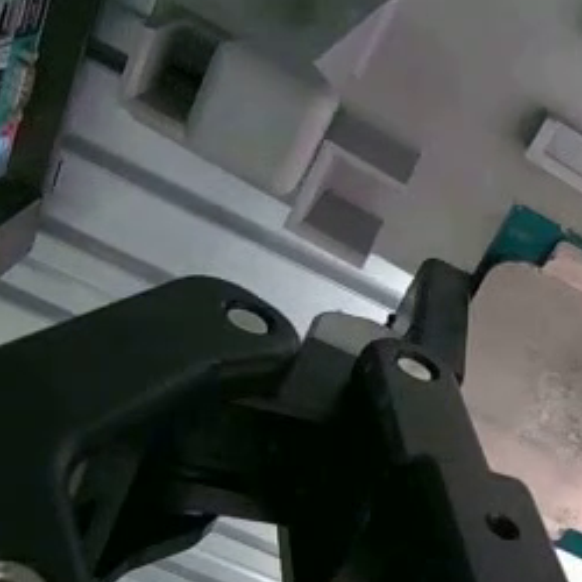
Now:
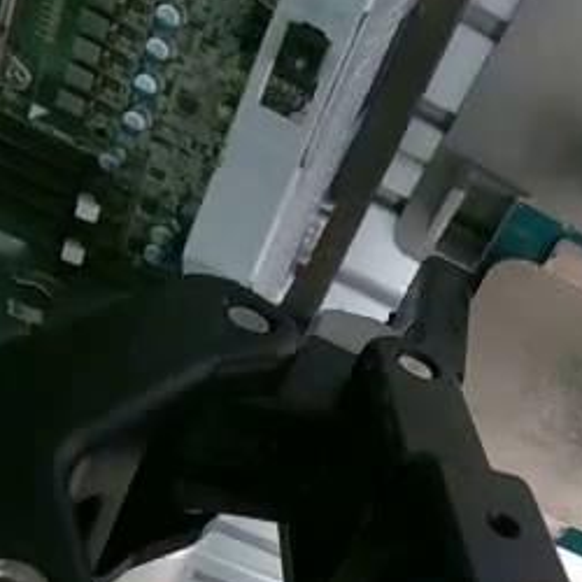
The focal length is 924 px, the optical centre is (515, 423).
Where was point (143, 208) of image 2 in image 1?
out of view
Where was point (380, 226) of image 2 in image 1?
[110, 89]
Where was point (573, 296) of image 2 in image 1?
moved
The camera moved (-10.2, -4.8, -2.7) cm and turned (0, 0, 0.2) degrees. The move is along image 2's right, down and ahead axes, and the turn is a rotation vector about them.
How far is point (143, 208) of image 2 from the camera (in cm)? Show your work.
Same point in image 1: out of view, so can't triangulate
Depth: about 36.3 cm
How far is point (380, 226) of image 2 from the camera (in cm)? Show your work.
Same point in image 1: (110, 89)
Lens distortion: small
With the camera's turn undone = (110, 89) rotated by (0, 0, -0.2) degrees = (109, 90)
Shift in x = 109 - 380 = -271 px
Pixels from centre = 109 - 515 = -406 px
Depth = (focal length * move right - pixels from centre * move ahead) / shift = (924 * (-10.2) - (-406) * (-2.7)) / (-271) = (-9424.8 - 1096.2) / (-271) = -10521 / (-271) = 38.8 cm
